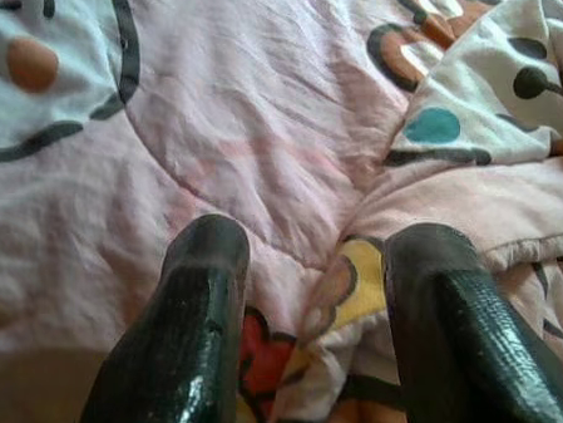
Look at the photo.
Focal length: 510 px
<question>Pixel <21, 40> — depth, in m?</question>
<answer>0.260 meters</answer>
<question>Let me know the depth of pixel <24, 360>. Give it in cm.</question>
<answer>20.4 centimeters</answer>
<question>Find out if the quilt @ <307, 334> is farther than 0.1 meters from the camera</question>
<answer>Yep</answer>
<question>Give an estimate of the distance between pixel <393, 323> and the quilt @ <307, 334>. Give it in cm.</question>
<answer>8.9 centimeters</answer>
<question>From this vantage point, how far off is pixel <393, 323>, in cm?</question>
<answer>9.8 centimeters</answer>
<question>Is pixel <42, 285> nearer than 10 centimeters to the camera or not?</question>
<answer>Nope</answer>
